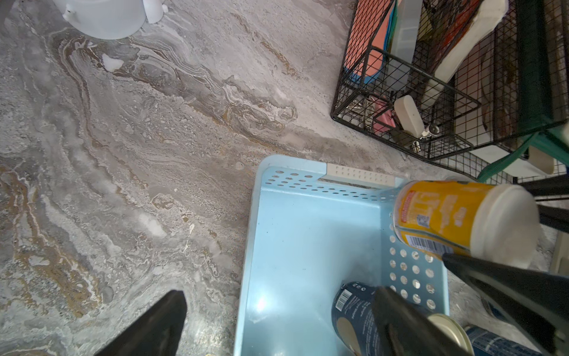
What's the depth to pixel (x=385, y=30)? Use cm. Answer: 23.4
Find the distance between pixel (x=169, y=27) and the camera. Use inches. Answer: 9.9
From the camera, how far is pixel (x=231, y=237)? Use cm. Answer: 23.3
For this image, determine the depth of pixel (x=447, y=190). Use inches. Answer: 6.0
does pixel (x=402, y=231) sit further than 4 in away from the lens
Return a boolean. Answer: True
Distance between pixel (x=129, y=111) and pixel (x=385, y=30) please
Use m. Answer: 0.307
